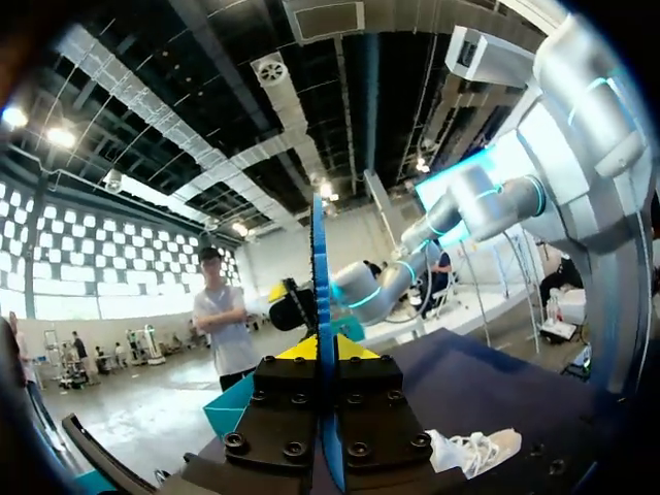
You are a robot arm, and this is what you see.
What's the camera's distance to pixel (327, 79)? -> 9.8 feet.
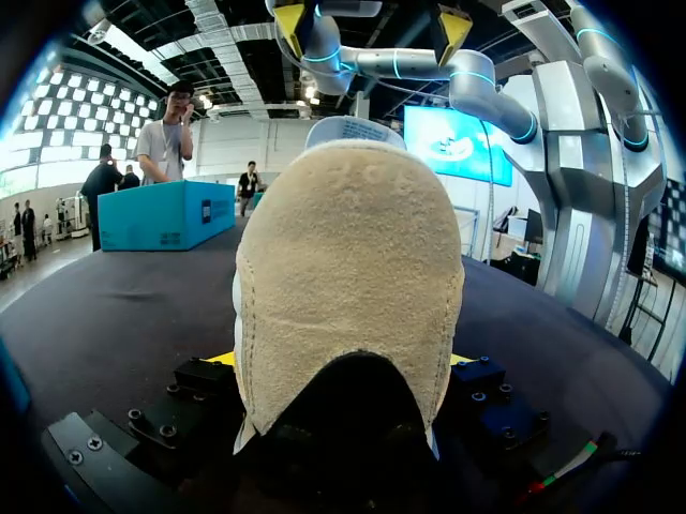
What's the camera's distance to pixel (237, 134)? -> 18.3 feet.
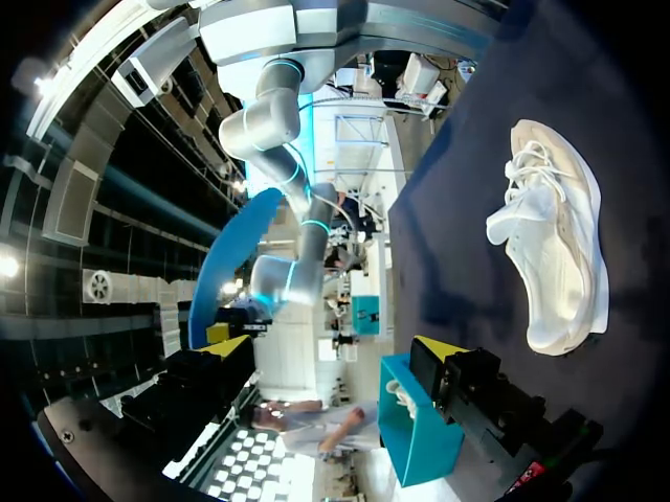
What's the camera's distance to pixel (169, 331)? -> 12.1 feet.
